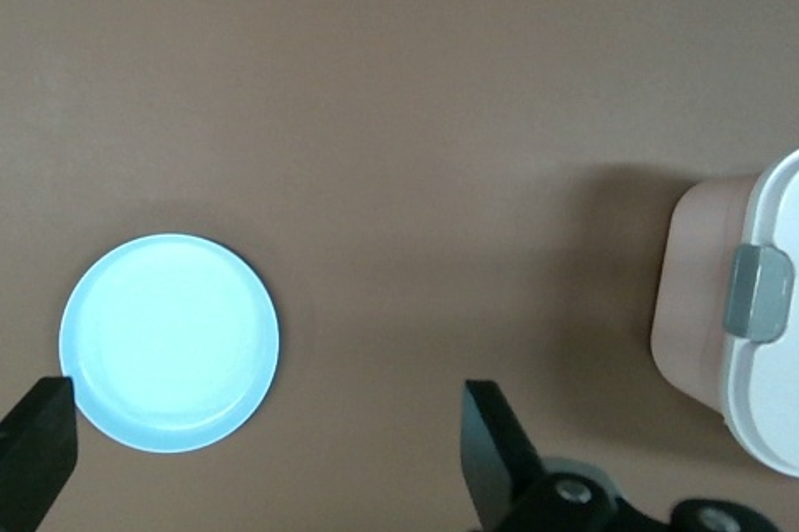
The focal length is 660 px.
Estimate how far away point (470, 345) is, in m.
0.59
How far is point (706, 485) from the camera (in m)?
0.60
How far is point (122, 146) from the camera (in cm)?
58.0
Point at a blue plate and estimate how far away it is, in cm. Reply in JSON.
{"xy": [171, 342], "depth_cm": 57.1}
